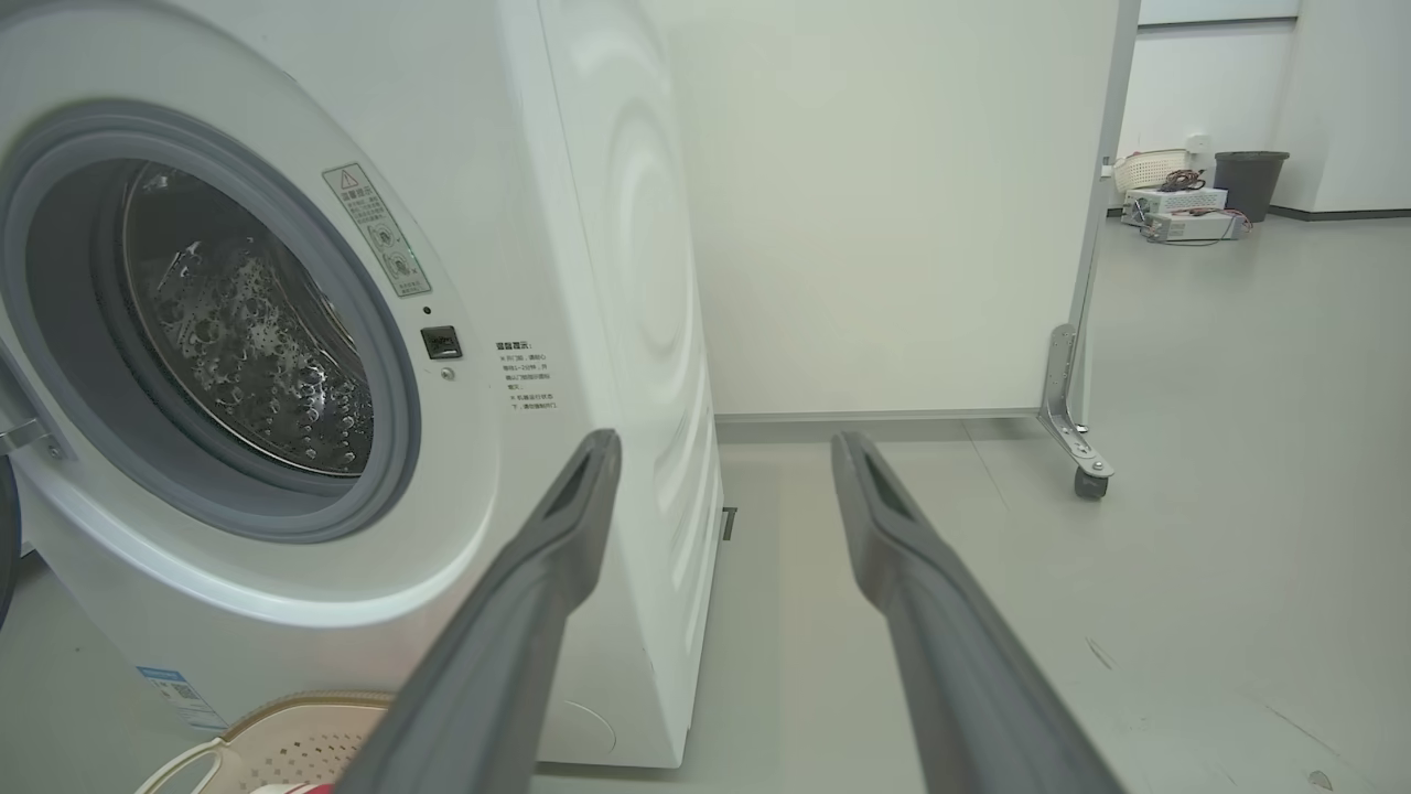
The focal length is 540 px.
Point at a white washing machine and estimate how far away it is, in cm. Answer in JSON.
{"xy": [349, 271], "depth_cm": 34.0}
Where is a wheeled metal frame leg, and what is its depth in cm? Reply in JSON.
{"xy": [1095, 470], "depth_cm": 83.9}
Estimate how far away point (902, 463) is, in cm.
103.5
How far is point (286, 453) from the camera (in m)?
0.535
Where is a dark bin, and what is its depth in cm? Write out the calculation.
Location: (1247, 169)
Edge pixels: (1214, 184), (1274, 187)
Size in the image = √((1274 - 1214)² + (187 - 184)²) = 60 px
Real size ≈ 29.0 cm
Depth = focal length · real size / size in the image = 540 · 29.0 / 60 = 261.0 cm
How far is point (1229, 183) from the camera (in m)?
2.687
